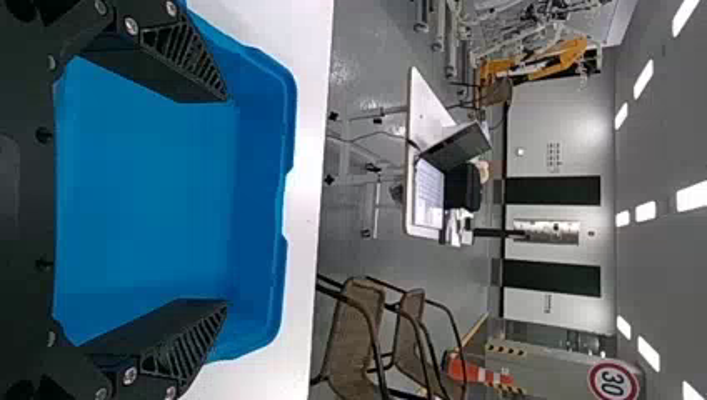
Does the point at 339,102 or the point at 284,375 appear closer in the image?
the point at 284,375

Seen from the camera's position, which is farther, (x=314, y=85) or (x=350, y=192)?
(x=350, y=192)

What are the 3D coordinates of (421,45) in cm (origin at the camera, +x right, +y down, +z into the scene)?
(62.0, -151.7, 357.9)

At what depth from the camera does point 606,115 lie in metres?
6.64

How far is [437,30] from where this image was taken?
13.017 feet

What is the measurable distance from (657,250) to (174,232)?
615.3cm

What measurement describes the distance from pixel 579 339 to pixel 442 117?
7151mm

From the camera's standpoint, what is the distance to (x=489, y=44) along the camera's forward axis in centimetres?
512.5

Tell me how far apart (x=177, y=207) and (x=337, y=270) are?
1.90 metres

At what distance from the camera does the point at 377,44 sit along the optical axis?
271.0 cm

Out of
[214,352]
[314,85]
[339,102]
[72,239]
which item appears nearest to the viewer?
[72,239]

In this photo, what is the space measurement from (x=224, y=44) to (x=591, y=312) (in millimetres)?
8168

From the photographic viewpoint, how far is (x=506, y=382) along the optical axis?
173.32 inches

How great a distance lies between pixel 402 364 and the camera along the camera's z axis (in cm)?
200.2

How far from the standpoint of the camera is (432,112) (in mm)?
1474

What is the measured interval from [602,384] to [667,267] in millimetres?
1722

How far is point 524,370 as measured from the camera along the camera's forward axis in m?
5.17

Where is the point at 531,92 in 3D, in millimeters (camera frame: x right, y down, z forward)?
(3463, -2131, 7223)

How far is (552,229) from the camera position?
7.08 metres

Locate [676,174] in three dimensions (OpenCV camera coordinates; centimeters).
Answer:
(382.8, -29.4, 432.2)

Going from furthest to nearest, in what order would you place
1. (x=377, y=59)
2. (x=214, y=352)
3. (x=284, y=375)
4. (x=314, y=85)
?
(x=377, y=59)
(x=314, y=85)
(x=284, y=375)
(x=214, y=352)

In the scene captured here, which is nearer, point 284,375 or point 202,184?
point 202,184

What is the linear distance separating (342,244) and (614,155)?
6514 mm
